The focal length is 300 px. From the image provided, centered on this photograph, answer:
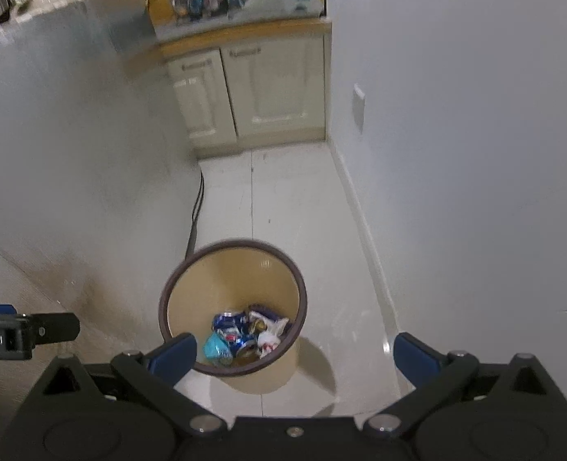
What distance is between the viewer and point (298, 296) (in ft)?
1.535

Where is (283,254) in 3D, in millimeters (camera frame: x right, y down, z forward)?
(0, 41, 520)

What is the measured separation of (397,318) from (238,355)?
13.99 inches

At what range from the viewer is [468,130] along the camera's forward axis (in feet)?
0.949

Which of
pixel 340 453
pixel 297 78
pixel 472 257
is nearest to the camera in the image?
pixel 340 453

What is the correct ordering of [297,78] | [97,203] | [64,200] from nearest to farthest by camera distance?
[64,200]
[97,203]
[297,78]

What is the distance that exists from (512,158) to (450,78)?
14.4cm

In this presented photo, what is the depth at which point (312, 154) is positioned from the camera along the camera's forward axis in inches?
46.37

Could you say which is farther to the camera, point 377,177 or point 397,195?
point 377,177

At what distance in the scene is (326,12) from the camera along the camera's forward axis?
852 millimetres

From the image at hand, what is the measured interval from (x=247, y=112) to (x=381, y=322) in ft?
2.852

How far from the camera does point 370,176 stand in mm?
723

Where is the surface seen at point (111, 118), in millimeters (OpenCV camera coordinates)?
(-364, -245, 541)

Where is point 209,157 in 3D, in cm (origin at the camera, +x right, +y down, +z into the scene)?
(-31.0, -30.8, 123.5)

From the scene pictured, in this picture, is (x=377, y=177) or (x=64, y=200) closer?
(x=64, y=200)

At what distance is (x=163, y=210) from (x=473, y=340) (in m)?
0.739

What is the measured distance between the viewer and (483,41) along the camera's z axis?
0.215 m

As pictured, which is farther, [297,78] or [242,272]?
[297,78]

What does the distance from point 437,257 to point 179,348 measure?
0.406 meters

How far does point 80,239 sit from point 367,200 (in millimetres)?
671

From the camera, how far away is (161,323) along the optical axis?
46.1 cm

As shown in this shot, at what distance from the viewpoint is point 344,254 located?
83.9cm

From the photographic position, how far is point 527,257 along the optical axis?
21.2cm
